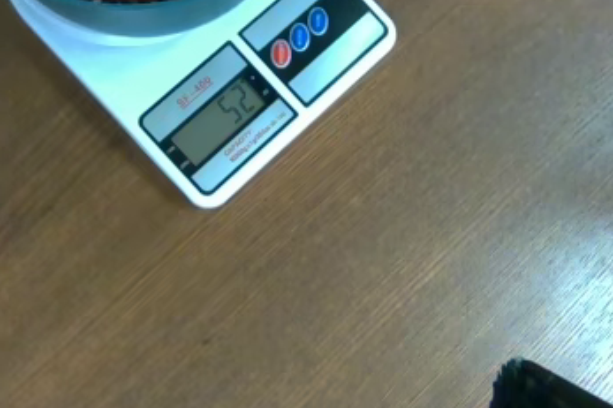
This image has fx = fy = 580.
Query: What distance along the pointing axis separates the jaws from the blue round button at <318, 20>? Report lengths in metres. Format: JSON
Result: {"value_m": 0.260}
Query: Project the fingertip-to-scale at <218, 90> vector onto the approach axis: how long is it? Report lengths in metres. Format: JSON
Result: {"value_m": 0.232}
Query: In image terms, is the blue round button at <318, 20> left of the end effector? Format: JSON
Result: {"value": false}
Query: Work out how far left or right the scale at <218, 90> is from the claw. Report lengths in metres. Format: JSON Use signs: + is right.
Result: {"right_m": -0.010}
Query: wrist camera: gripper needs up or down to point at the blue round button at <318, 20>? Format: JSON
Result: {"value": "up"}
